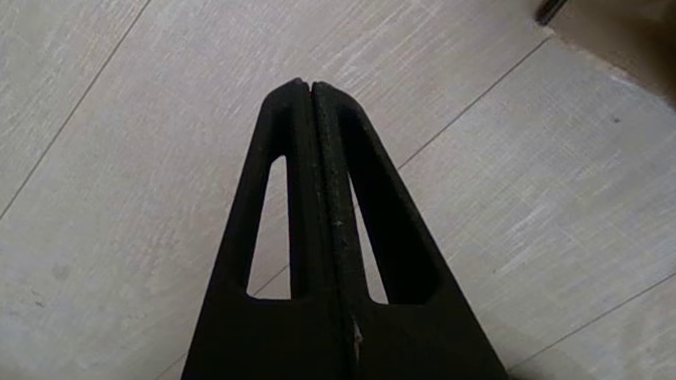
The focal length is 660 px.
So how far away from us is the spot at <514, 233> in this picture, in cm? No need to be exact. About 47cm.
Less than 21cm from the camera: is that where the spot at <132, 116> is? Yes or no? No.
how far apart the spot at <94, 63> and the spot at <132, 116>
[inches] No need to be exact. About 2in.
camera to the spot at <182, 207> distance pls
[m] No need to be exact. About 0.49m.
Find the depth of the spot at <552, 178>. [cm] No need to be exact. About 44cm.
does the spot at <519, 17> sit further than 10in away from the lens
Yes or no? Yes.
